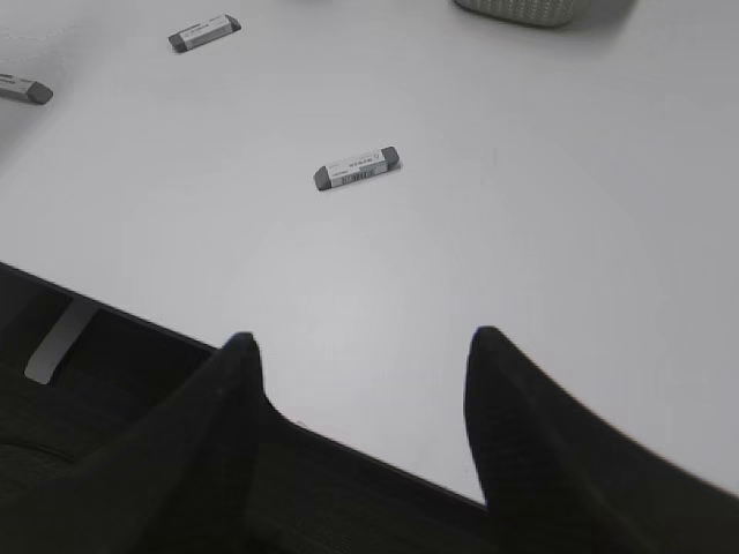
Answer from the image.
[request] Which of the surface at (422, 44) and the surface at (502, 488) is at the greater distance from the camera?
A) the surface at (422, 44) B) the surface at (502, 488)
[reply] A)
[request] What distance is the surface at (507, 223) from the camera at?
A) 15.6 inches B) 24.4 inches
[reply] A)
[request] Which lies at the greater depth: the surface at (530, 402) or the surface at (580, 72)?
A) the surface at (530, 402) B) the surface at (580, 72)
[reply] B)
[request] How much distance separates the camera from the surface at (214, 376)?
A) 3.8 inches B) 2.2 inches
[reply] A)
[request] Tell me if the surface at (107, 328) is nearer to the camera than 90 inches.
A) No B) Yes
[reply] B)
